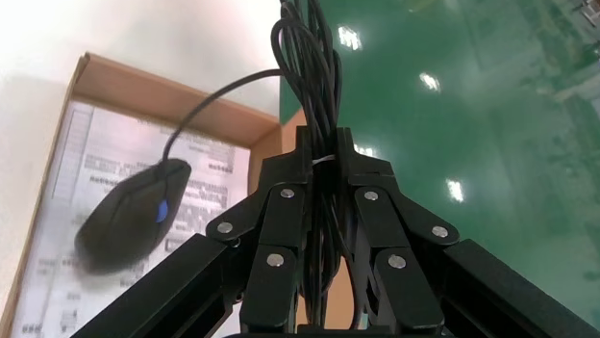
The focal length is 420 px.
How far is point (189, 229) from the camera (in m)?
0.34
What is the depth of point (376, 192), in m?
0.12
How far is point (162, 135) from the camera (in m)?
0.36
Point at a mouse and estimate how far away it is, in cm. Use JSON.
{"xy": [125, 226], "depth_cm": 28.8}
